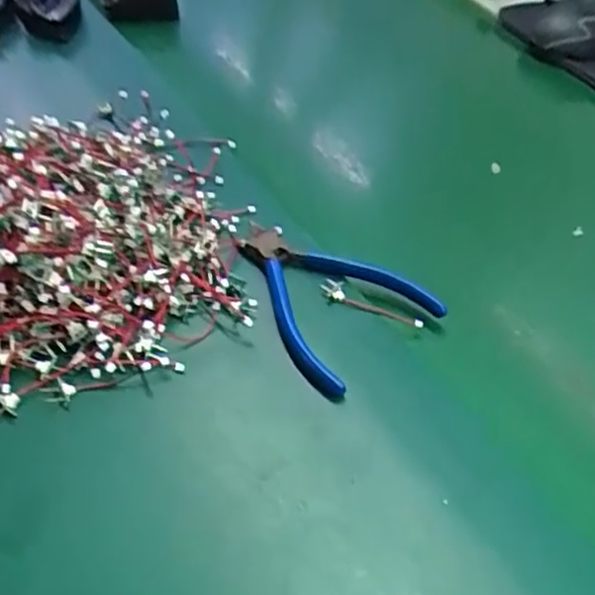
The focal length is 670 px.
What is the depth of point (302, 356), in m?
0.414
